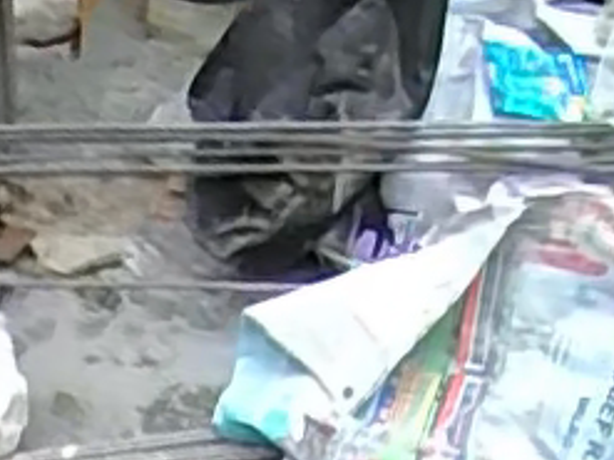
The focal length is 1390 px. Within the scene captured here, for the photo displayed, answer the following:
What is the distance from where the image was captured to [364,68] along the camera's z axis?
178.8 centimetres

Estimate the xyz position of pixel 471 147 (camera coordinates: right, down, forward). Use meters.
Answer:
(0.204, -0.102, 1.752)

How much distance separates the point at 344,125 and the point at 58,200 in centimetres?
56.6

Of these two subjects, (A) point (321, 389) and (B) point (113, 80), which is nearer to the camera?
(A) point (321, 389)

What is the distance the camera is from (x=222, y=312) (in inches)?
73.15

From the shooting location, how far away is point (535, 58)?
1837 mm

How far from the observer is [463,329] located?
1647 millimetres

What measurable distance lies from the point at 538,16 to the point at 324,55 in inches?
13.15

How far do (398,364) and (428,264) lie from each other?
0.120 metres

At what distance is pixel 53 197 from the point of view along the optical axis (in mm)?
2065

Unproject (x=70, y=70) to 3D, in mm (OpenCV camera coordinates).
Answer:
(-405, -273, 2367)

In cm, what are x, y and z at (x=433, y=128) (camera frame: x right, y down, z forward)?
(15.5, -12.5, 172.2)

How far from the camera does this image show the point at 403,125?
5.691ft

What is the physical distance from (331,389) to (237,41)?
46.9cm

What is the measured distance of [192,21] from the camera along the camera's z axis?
2476mm

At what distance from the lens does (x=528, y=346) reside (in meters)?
1.642

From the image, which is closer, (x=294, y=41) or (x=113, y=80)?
(x=294, y=41)

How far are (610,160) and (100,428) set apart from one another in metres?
0.707

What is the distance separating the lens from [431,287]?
5.201ft

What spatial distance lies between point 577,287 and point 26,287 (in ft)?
2.434

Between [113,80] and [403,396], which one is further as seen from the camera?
[113,80]
